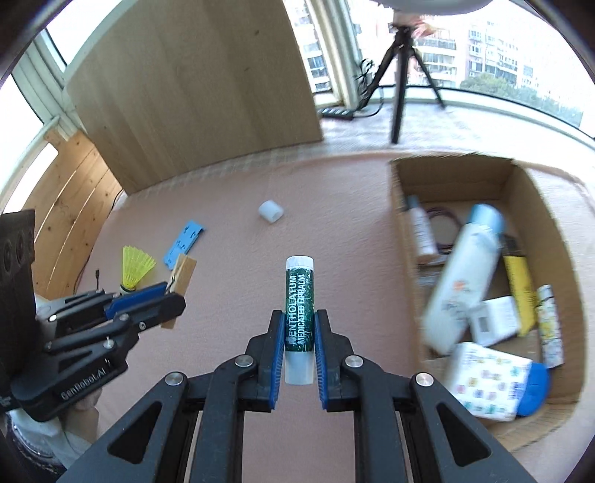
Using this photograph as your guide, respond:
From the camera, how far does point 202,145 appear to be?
373 millimetres

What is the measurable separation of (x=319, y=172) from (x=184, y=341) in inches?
11.04

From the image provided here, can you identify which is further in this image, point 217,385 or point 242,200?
point 242,200

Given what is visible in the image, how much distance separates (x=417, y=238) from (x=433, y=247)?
18mm

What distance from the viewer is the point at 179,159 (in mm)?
402

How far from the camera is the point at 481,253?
15.2 cm

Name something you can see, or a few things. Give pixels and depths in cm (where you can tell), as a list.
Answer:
- cardboard box (527, 207)
- dark green Mentholatum lip balm (299, 305): 10.9 cm

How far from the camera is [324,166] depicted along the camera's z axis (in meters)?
0.304

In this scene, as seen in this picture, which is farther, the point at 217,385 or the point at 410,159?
the point at 410,159

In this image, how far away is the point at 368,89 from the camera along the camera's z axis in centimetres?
31.0

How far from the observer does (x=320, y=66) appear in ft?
1.139

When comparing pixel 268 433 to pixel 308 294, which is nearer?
pixel 308 294

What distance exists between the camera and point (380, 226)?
0.774 feet

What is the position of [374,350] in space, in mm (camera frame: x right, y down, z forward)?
(66, 81, 181)

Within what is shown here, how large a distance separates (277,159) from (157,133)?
0.884 feet

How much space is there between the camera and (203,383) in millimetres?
66

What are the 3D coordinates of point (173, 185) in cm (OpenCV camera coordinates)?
(-27.1, -15.7, 42.4)

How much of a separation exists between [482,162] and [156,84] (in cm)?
50.5
